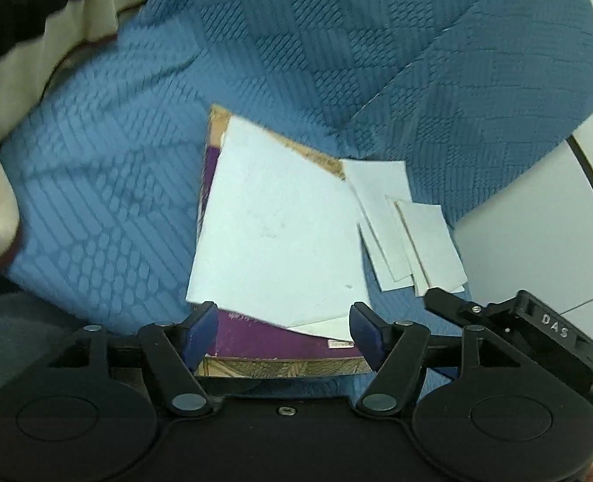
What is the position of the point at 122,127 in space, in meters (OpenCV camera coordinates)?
(-0.157, -0.103, 0.257)

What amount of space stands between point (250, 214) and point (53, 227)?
16.5 cm

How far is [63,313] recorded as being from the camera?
0.194 meters

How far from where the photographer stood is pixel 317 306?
278 millimetres

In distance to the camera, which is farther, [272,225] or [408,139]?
[408,139]

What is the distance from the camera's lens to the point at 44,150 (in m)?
0.202

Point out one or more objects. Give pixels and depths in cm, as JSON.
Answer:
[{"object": "white floor", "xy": [527, 238], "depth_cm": 59.6}, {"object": "blue textured sofa seat", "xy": [104, 216], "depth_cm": 22.7}, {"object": "large white sheet", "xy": [274, 233], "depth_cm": 29.1}]

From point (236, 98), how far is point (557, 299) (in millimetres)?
691

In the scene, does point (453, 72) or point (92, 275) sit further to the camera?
point (453, 72)

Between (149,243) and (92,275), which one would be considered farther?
(149,243)

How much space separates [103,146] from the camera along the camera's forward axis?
0.784ft

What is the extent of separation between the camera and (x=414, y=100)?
41.4 centimetres

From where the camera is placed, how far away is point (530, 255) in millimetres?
583

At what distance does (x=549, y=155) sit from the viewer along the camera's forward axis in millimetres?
567

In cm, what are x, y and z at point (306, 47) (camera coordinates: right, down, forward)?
(1.5, -26.2, 39.3)

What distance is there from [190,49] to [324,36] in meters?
0.178

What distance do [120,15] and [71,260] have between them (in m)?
0.318

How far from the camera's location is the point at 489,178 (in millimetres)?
549
